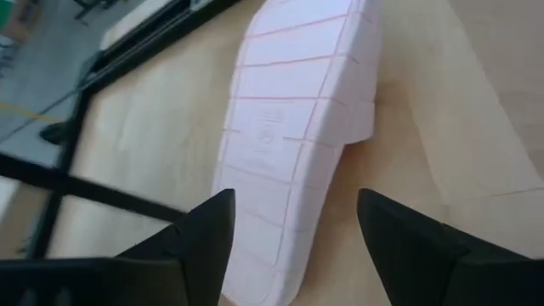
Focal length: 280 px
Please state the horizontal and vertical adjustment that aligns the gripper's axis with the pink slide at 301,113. 0.5 cm to the right, 2.4 cm up
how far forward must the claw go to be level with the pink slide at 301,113 6.0 cm
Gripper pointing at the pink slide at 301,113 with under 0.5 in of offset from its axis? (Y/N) N
